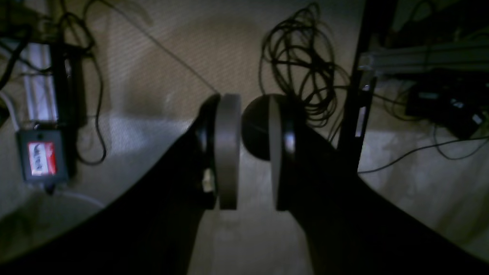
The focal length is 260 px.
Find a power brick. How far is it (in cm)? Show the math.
Position in the image: (42, 157)
Opposite edges: (44, 129), (47, 184)
Size in pixels = √((47 - 44)² + (184 - 129)²) = 55 px
Real size ≈ 13.1 cm
Depth = focal length · real size / size in pixels = 260 · 13.1 / 55 = 61.9 cm
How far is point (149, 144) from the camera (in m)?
0.756
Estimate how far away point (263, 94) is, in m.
0.810
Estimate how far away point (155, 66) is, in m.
0.717
